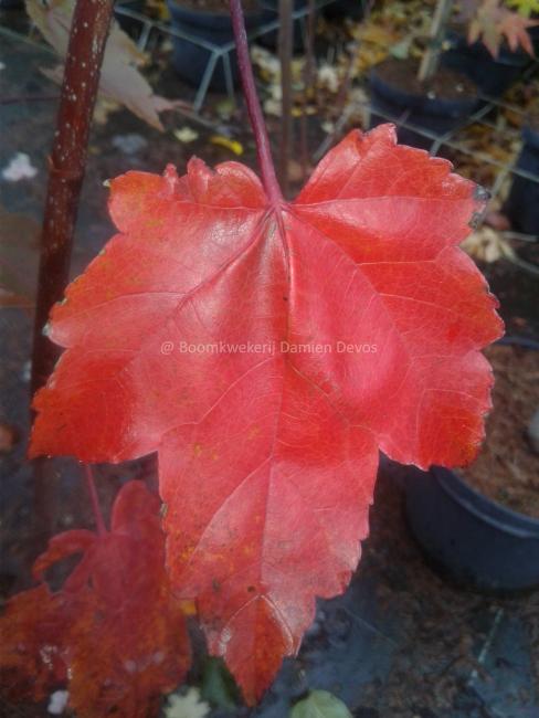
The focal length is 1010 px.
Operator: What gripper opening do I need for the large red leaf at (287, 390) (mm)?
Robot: 98
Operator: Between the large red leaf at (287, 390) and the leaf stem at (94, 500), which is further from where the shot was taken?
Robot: leaf stem
